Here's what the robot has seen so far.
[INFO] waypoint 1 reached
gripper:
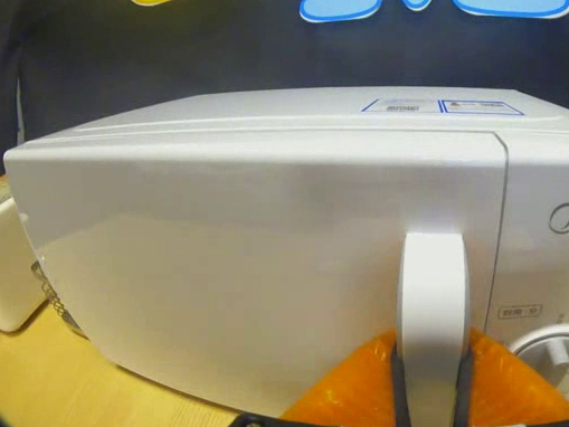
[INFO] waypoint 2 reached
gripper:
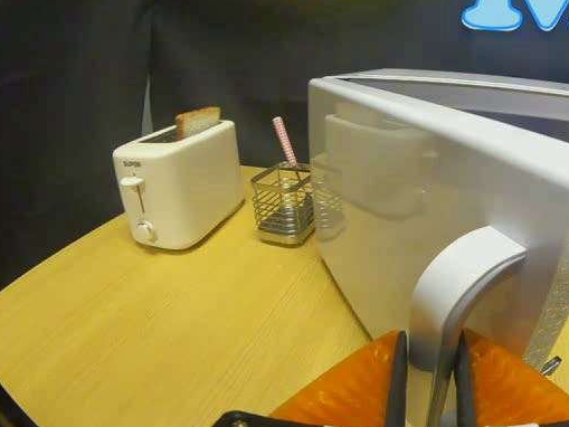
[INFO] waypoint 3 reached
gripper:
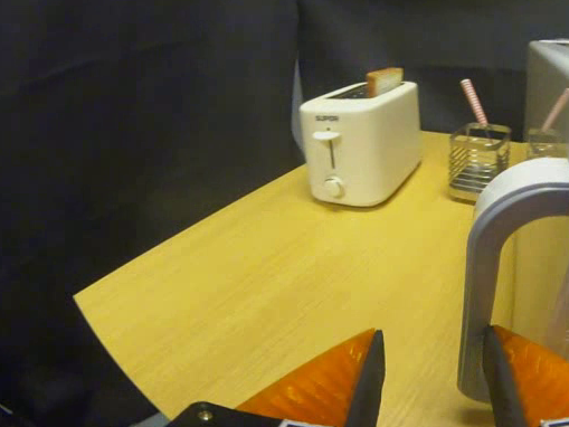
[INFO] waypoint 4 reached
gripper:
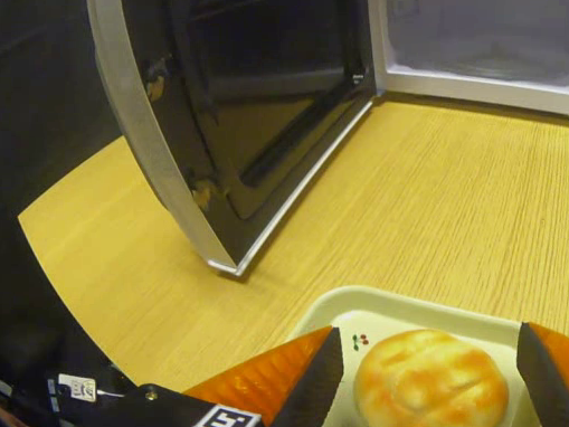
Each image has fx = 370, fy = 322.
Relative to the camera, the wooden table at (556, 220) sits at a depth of 0.225 meters.
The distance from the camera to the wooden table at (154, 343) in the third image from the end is 0.361 meters.
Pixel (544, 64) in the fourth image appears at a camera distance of 0.306 meters.
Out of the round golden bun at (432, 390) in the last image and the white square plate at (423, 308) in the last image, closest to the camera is the round golden bun.
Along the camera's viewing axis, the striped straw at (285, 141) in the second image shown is 0.588 meters out.
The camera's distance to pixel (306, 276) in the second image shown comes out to 0.439 meters.
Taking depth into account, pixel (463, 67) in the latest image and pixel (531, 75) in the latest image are 0.085 meters apart.
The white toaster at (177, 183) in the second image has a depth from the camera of 0.496 meters.
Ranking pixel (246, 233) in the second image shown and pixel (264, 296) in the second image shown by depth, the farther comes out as pixel (246, 233) in the second image shown.
